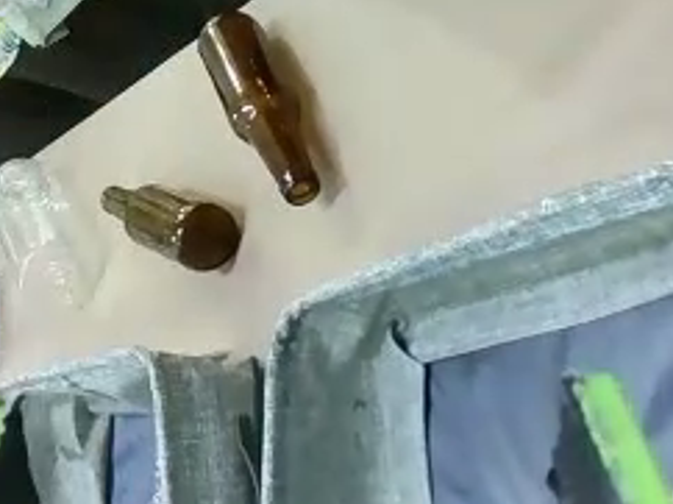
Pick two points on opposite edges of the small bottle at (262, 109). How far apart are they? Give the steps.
Actual size: about 5.0 cm
Opposite edges: (231, 125), (293, 94)
Size in pixels = sqrt((293 - 231)^2 + (125 - 94)^2) = 69 px
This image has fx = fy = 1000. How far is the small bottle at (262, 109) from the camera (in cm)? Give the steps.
Distance = focal length * actual size / size in pixels = 1000 * 5.0 / 69 = 72.5 cm
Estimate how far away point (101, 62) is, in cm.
132.6
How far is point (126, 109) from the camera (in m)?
0.995
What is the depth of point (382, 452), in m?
0.543
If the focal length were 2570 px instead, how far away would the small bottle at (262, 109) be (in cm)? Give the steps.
Distance = focal length * actual size / size in pixels = 2570 * 5.0 / 69 = 186.2 cm
